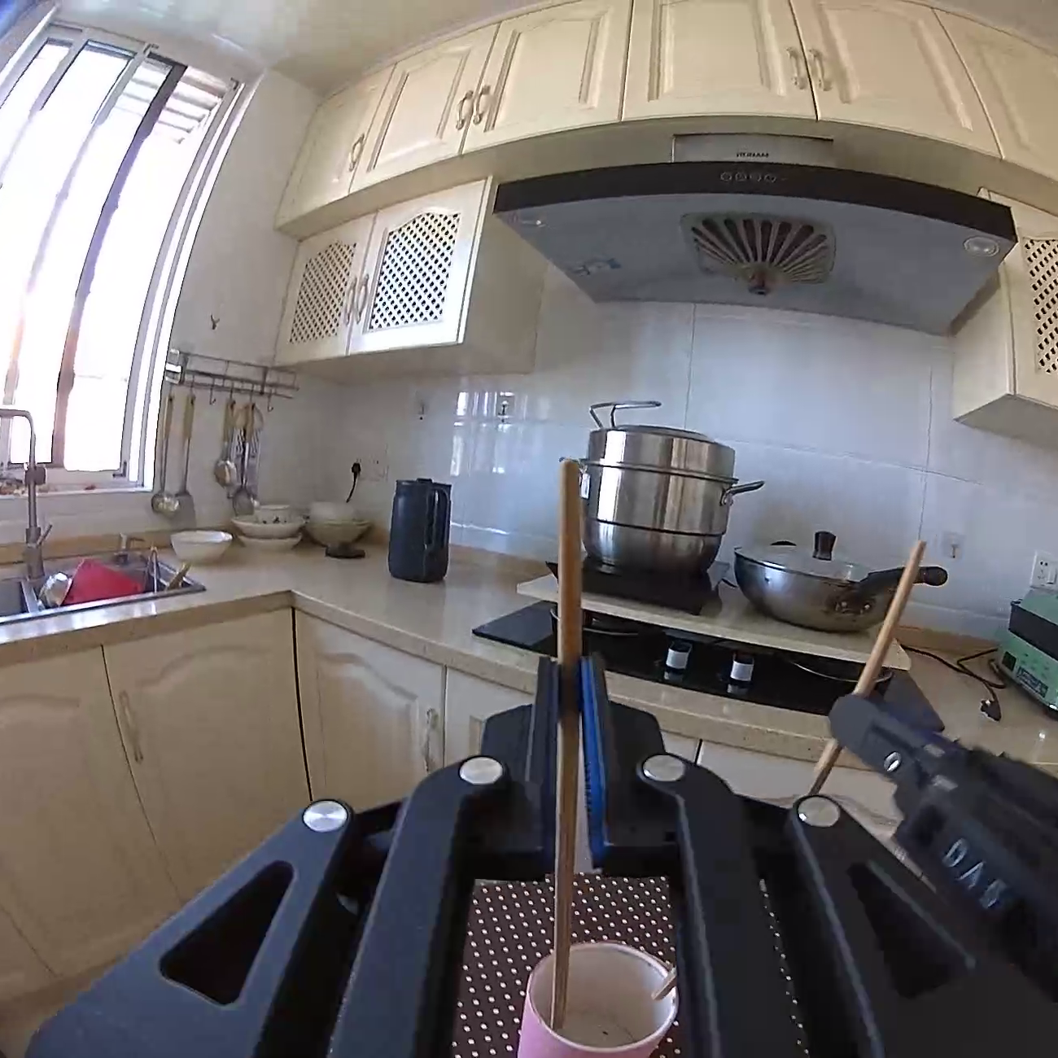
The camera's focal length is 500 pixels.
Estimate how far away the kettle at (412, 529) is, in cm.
117.8
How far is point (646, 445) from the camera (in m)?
0.819
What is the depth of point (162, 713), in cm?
64.1
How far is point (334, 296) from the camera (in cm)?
118.7
